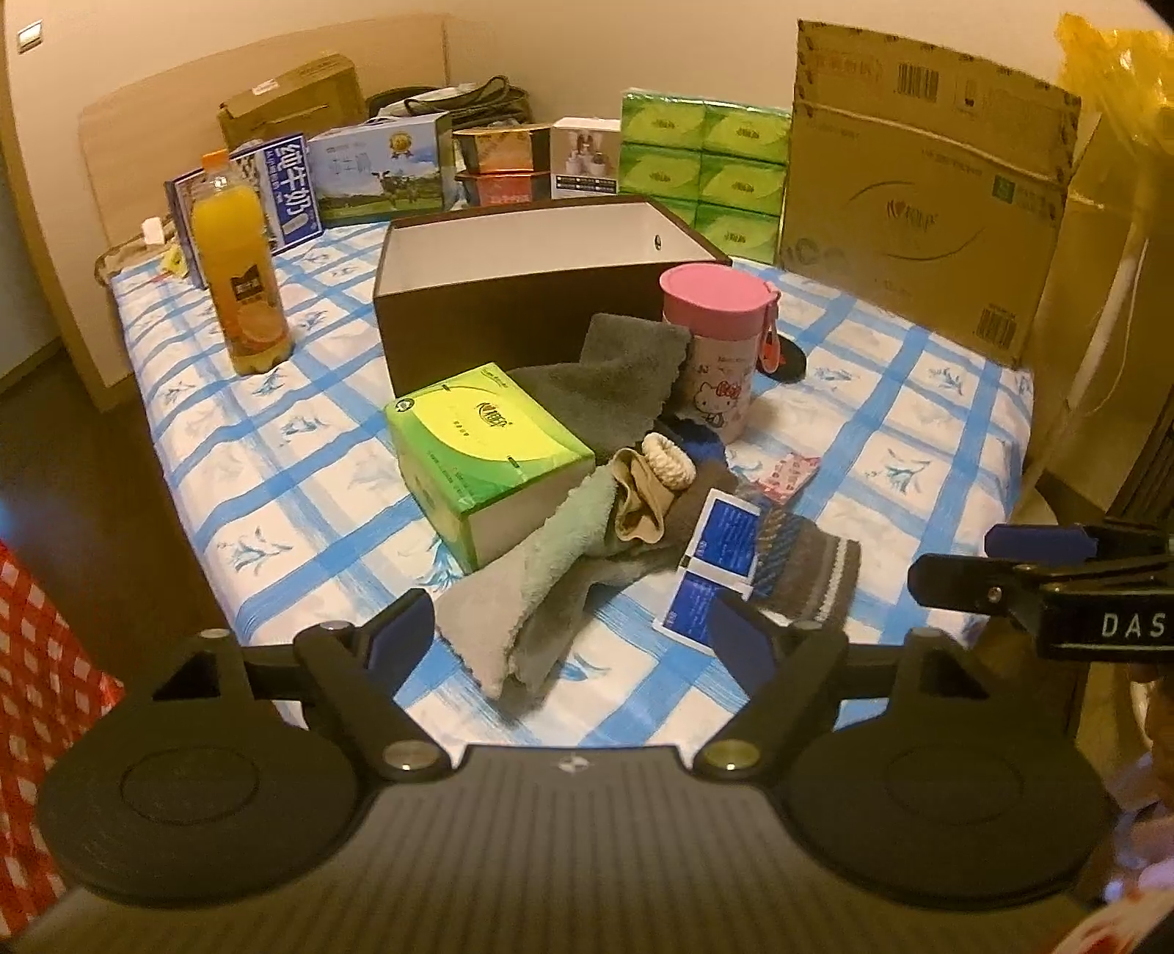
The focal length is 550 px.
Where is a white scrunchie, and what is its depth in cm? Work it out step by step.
Pixel: (672, 459)
Edge pixels: (643, 438), (690, 484)
Apparent size = √((690 - 643)² + (484 - 438)²) = 66 px
Real size ≈ 4.6 cm
Depth = focal length · real size / apparent size = 550 · 4.6 / 66 = 38.3 cm
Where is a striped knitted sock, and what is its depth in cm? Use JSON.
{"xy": [808, 566], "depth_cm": 34.0}
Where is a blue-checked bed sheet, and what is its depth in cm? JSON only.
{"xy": [917, 412], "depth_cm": 50.5}
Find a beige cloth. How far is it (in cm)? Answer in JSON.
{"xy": [639, 500], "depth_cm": 36.5}
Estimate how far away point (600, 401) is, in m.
0.415
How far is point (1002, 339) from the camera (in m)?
0.558
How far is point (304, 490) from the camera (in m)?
0.436
